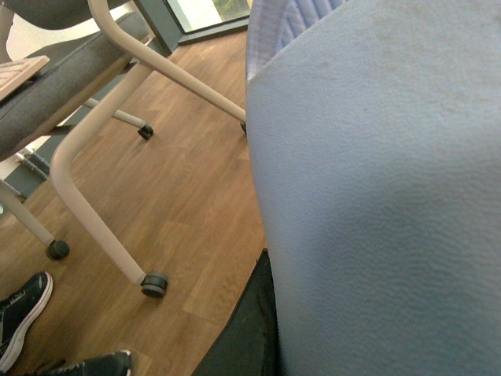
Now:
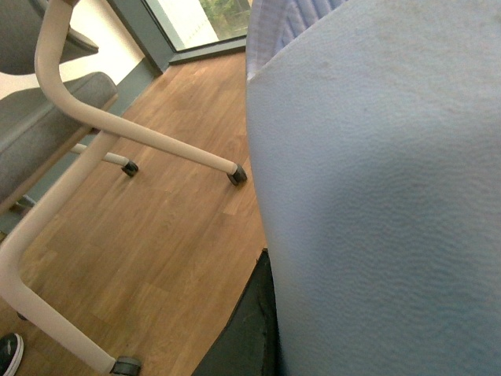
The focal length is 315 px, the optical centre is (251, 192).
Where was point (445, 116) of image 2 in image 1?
moved
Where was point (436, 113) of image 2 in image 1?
moved
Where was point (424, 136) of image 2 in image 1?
moved
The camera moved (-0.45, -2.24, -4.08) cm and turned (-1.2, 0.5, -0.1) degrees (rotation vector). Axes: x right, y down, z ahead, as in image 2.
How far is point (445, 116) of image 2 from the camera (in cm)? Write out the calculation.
Same point in image 1: it moved, so can't triangulate
Estimated depth ≈ 6.2 cm
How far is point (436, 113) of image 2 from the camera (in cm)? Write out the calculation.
Same point in image 1: it moved, so can't triangulate
Estimated depth ≈ 6.3 cm
